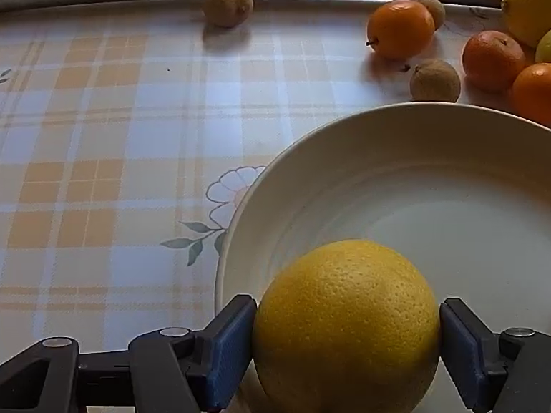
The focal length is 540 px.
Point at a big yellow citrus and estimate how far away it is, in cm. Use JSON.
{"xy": [348, 335], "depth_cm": 12.3}
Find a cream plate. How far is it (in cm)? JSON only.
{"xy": [427, 156], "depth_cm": 24.6}
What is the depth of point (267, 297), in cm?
13.7
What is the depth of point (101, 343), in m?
0.175
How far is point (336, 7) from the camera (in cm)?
34.6
